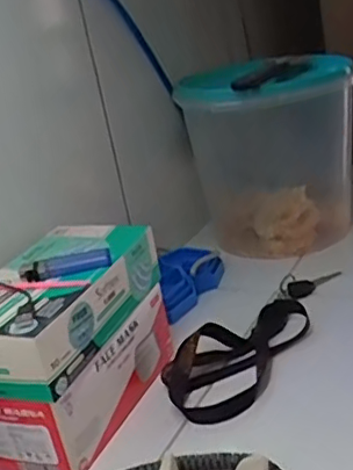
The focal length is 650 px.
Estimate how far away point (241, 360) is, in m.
0.654
